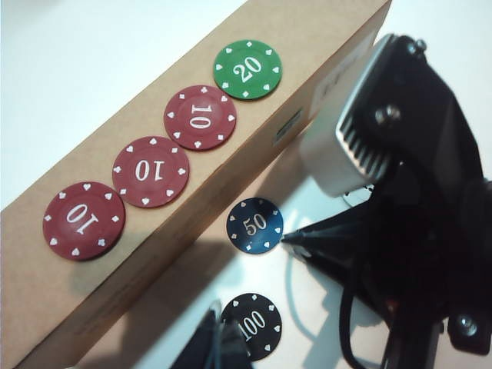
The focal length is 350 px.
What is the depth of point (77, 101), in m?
0.27
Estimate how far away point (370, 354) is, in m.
0.21
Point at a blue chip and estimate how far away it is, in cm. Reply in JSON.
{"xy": [255, 222], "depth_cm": 23.6}
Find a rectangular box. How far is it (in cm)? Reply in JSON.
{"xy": [58, 301], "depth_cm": 15.9}
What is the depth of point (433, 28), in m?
0.29
